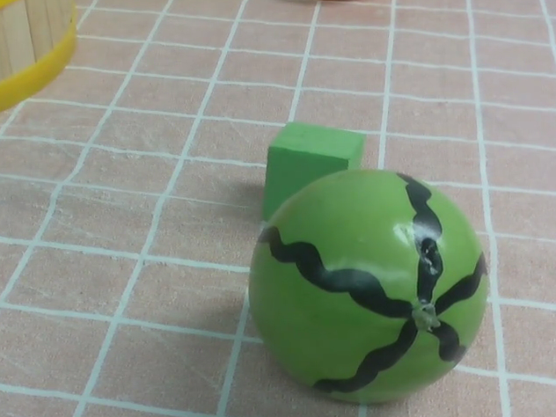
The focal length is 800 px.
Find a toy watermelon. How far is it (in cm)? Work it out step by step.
Location: (369, 280)
Opposite edges: (261, 233), (474, 337)
Span in pixels = sqrt((474 - 261)^2 + (337 - 233)^2) = 237 px
Real span: about 7.2 cm
Distance from the camera = focal length * real span / span in pixels = 800 * 7.2 / 237 = 24.3 cm
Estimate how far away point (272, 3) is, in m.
0.53
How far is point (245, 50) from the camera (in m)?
0.48
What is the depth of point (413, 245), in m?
0.23
